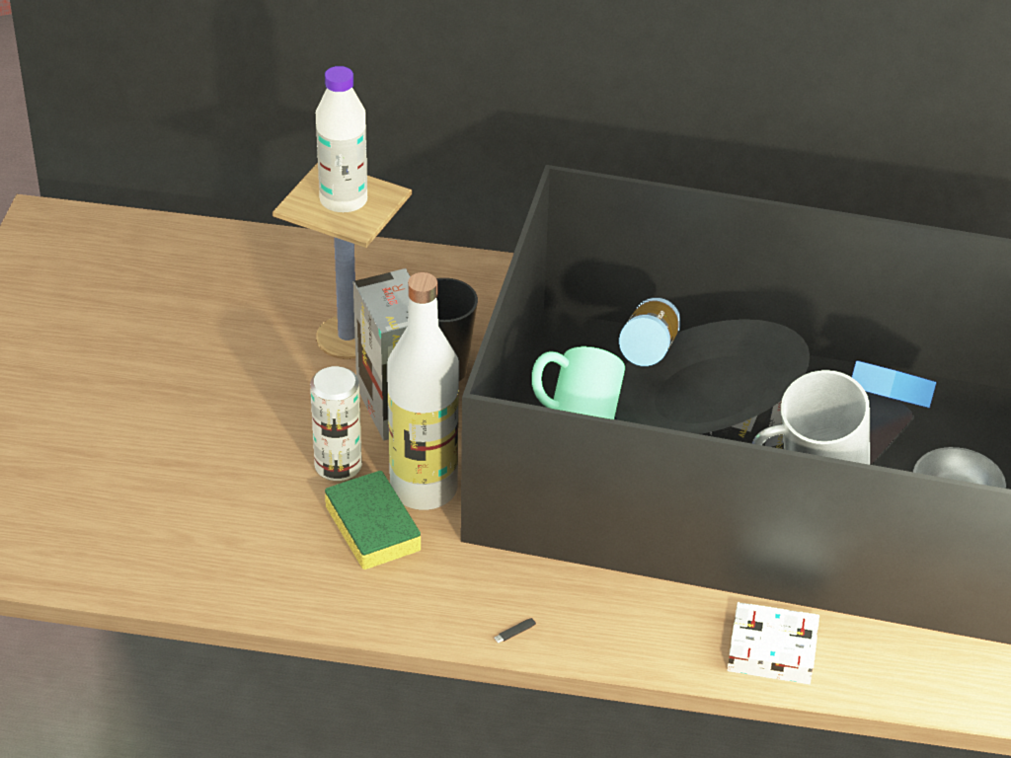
Depth of pixel x=307, y=135 from the viewer? Roughly is fine. Answer in a sentence.

It's 2.8 m away.

If you measured from the camera, would pixel x=191, y=142 or the plate at x=714, y=376 be closer? Answer in a sentence.

The plate at x=714, y=376 is the nearer one.

Distance of the box at x=773, y=643 relative to the mug at x=583, y=381? Roughly is fine. Tell me briefly.

About 0.3 m.

Does the bottle at x=342, y=144 fall at a range of less than 3.4 m from the camera?

yes

how far away is the box at x=773, y=643 from the camera in this shot
Roughly is fine. Tell me briefly.

About 2.3 m from the camera.

From the camera, how far is pixel x=829, y=267? Roughly is fine. Tell me briefly.

Somewhere near 2.6 m.

Looking at this photo, would you say the mug at x=583, y=381 is nearer to the camera than pixel x=409, y=169?

yes

